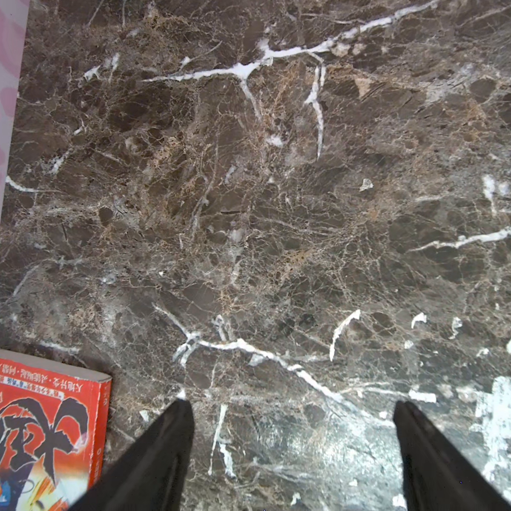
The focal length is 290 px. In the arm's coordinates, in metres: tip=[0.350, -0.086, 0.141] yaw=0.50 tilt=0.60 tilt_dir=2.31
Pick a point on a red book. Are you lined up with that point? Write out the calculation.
Red book: pixel (34, 405)
Where the gripper would land if it went straight down: (317, 343)
Gap right in the image ≈ -0.252 m
Gap up in the image ≈ -0.056 m
Image right, in the arm's axes = (cos(yaw), sin(yaw)) = (cos(0.50), sin(0.50)) = (0.878, 0.479)
Image up, in the arm's axes = (-sin(yaw), cos(yaw)) = (-0.479, 0.878)
Move = gap right · image right + gap up · image up = -0.252 · (0.878, 0.479) + (-0.056) · (-0.479, 0.878) = (-0.194, -0.170) m
Target = tip + move = (0.350, -0.086) + (-0.194, -0.170) = (0.156, -0.256) m
Length of the move = √((-0.194)² + (-0.170)²) = 0.258 m
Lined up (within 0.02 m)? 0.258 ≥ 0.02, so no
